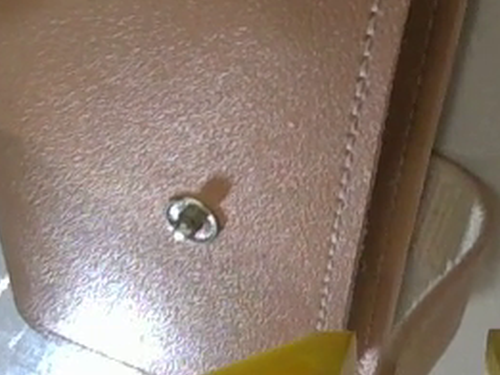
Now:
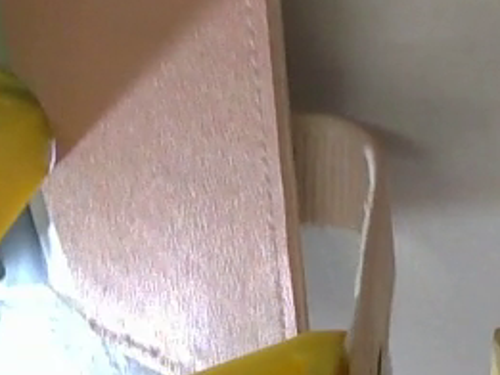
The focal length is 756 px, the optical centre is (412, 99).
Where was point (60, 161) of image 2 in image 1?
moved
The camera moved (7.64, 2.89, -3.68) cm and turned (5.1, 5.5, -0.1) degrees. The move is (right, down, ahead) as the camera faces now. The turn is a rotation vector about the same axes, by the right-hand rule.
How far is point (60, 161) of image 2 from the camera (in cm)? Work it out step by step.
Match in image 1: it moved, so can't triangulate
Depth by eye ≈ 13.9 cm
